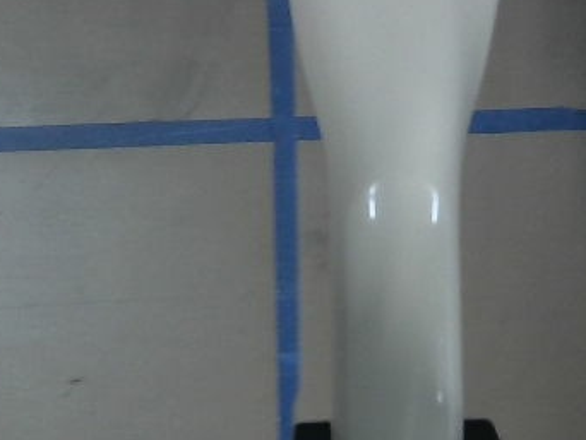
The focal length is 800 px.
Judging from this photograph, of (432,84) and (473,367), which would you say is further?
(473,367)

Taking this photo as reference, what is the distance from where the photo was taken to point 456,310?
147mm

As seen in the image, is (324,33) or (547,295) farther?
(547,295)

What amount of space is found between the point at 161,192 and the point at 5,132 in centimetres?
6.4

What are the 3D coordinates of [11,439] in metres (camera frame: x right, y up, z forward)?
(-0.124, -0.097, 0.363)

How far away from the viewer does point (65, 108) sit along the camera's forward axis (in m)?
0.313

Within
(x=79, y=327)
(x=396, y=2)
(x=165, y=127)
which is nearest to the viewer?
(x=396, y=2)

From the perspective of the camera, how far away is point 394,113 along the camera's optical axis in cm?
13.9

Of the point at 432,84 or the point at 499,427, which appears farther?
the point at 499,427

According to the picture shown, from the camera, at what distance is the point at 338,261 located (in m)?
0.147

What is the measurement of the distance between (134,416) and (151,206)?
0.100 m

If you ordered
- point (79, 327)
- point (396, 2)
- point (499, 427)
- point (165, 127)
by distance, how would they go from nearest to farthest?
point (396, 2)
point (165, 127)
point (79, 327)
point (499, 427)

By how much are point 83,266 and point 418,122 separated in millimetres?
227

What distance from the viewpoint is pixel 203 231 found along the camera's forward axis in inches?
13.08

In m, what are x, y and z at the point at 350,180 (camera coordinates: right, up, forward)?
(0.010, 0.007, 0.144)

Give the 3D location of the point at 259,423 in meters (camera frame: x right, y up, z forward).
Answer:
(-0.015, -0.092, 0.365)

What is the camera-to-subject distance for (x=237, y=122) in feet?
1.039

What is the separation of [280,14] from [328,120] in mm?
169

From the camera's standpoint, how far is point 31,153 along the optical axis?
1.045 ft

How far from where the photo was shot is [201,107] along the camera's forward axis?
1.030ft

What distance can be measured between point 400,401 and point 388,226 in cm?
3.1

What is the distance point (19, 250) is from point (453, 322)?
234mm

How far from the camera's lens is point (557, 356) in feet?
1.174
